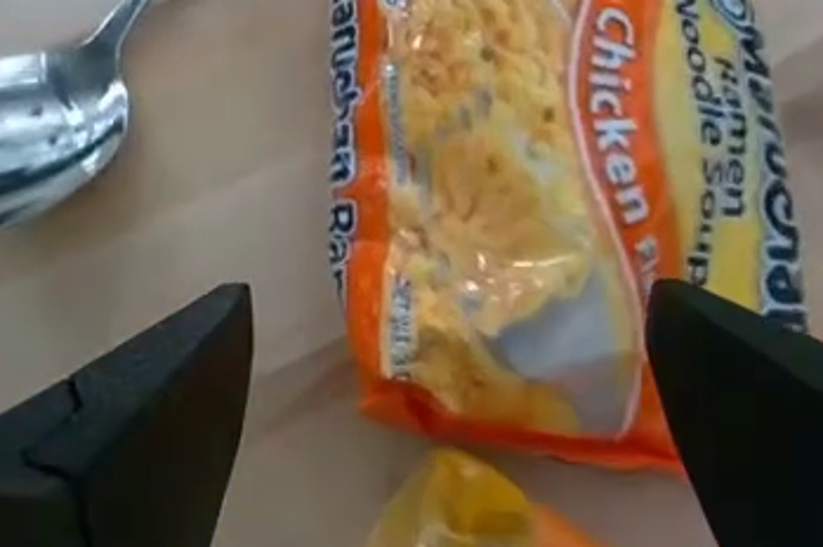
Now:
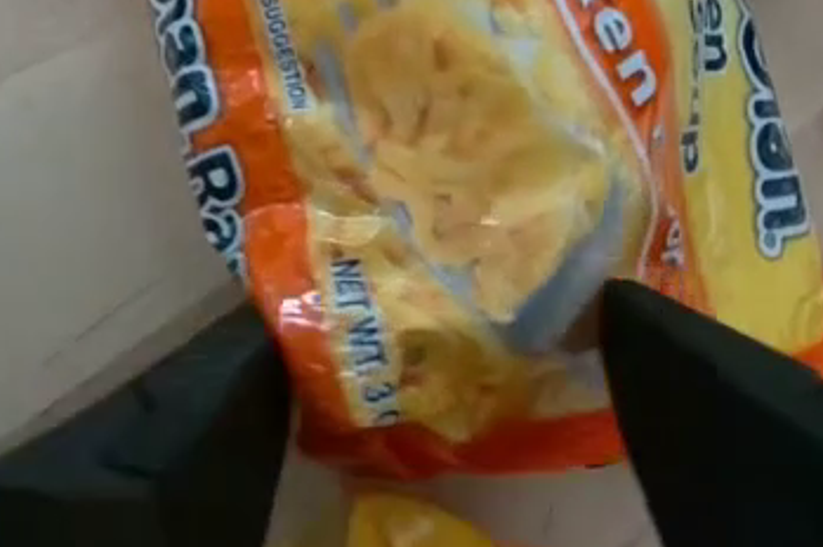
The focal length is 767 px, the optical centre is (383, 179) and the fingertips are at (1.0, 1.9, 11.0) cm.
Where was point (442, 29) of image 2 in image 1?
[494, 149]
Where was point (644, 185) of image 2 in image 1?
[623, 278]
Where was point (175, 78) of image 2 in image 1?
[334, 154]
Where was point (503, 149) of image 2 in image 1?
[520, 232]
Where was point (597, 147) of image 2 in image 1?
[586, 243]
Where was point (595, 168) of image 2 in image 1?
[580, 256]
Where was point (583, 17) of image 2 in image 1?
[597, 157]
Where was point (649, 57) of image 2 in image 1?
[646, 192]
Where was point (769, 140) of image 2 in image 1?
[778, 278]
